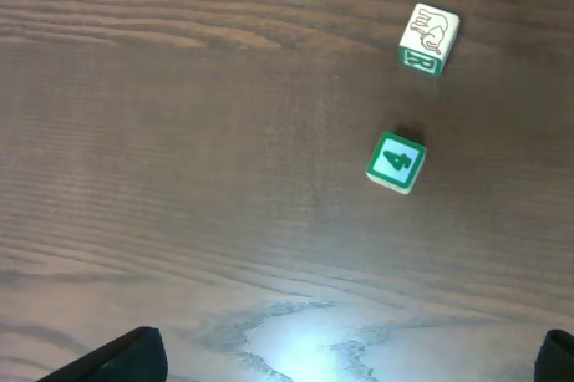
Hey, can you tell me if the green-marked cube at (397,158) is wider than 0.062 metres?
Answer:
no
On screen, is the green-marked cube at (397,158) positioned down or up compared with the green block at (420,61)?
Answer:
down
If we moved the green-marked cube at (397,158) instead of the camera, which way sideways would it need to go to be horizontally centred in the photo?
Answer:
left
